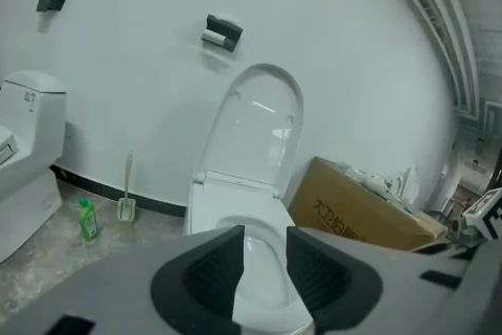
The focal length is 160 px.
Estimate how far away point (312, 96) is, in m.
0.901
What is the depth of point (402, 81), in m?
1.107
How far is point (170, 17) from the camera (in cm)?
55.1
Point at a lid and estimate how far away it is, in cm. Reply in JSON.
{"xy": [254, 135], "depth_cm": 63.7}
